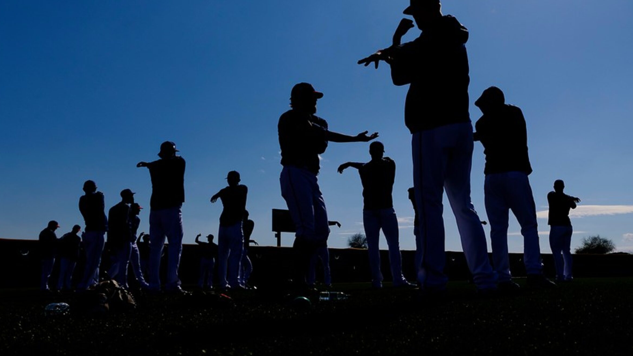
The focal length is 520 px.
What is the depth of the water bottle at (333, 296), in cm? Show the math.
Edges: (318, 297), (348, 296)
Actual size ≈ 32.5 cm
Size in the image = √((348 − 318)² + (297 − 296)²) = 30 px
Depth = focal length × actual size ÷ size in the image = 520 × 32.5 ÷ 30 = 563.3 cm
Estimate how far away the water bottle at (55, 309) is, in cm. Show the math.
Edges: (44, 309), (70, 308)
Actual size ≈ 23.2 cm
Size in the image = √((70 − 44)² + (309 − 308)²) = 26 px
Depth = focal length × actual size ÷ size in the image = 520 × 23.2 ÷ 26 = 464.0 cm
